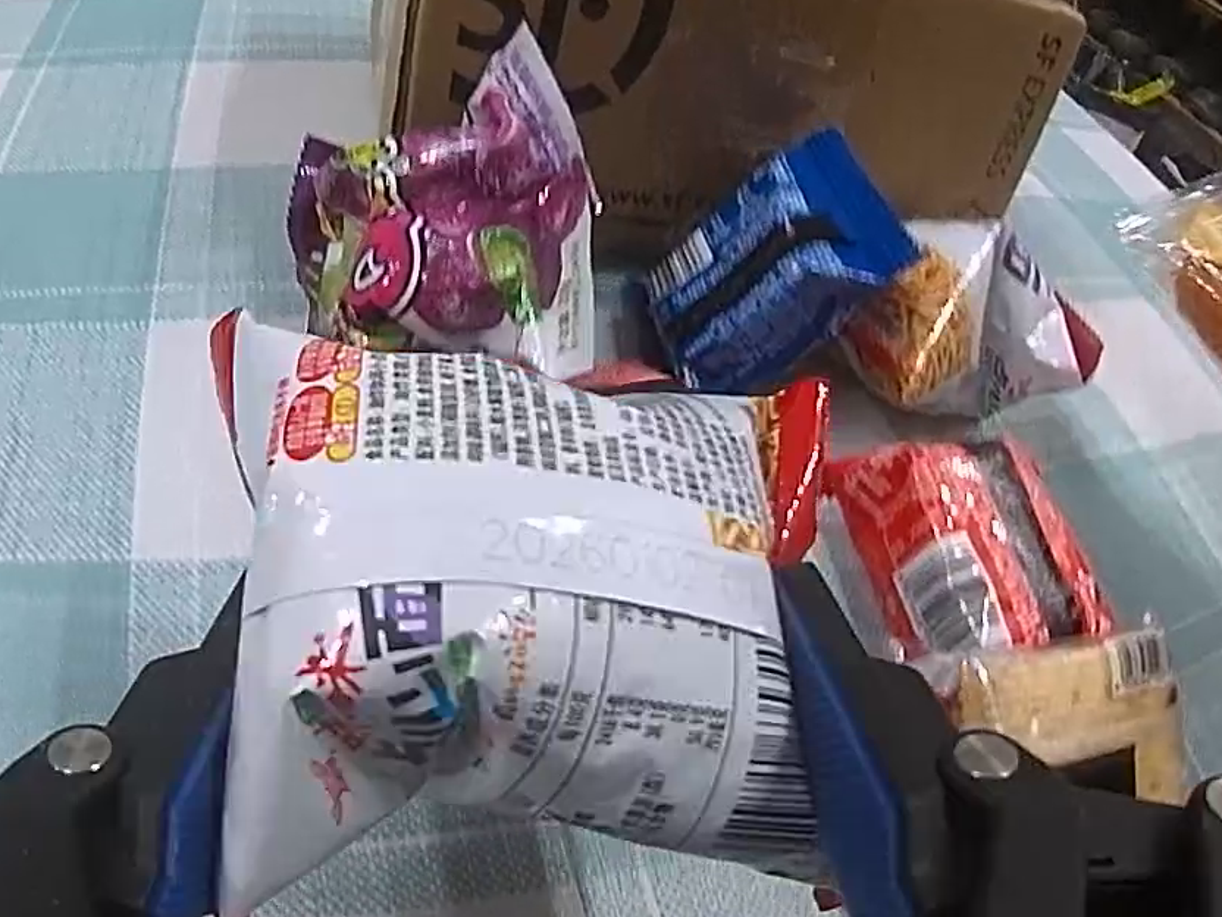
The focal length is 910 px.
### Determine whether the red pack @ (971,556) must move left or right to become horizontally centred in the image.
left

### Taking the red pack @ (971,556) as the starting point, is the cardboard box @ (718,5) up or down in the frame?
up

### Would a 0.072 metres gap between the fingers be too small for the blue pack @ (776,271)?
no

### I need the cardboard box @ (718,5) at the red pack @ (971,556). Do I move it left or right in the picture?
right

